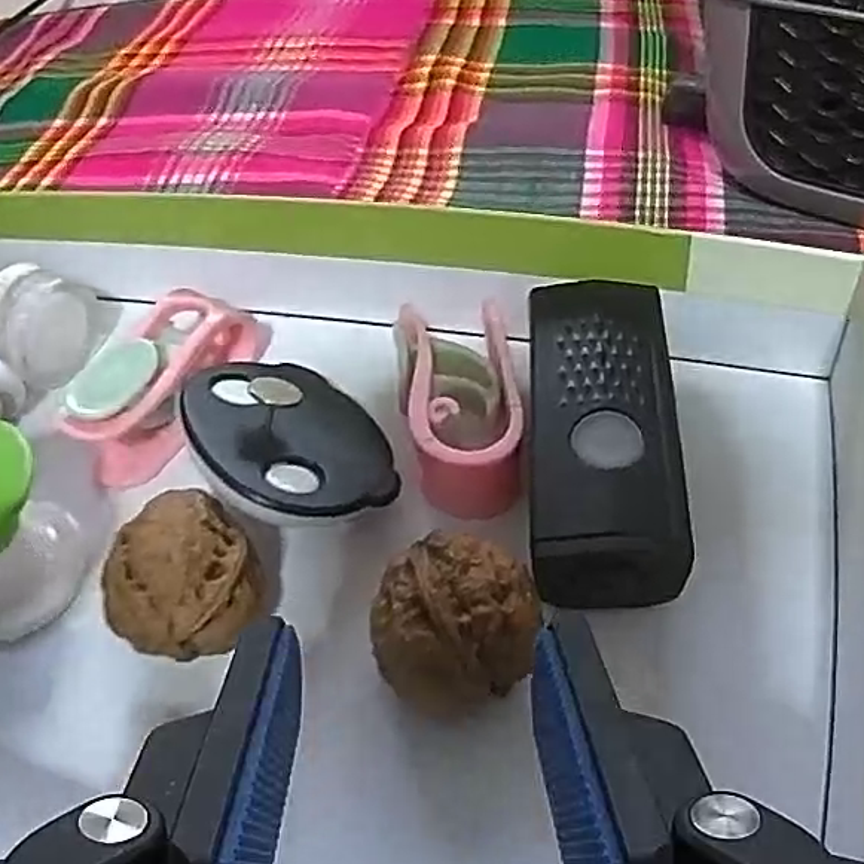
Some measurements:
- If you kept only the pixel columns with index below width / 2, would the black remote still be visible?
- No.
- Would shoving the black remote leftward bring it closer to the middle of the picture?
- Yes.
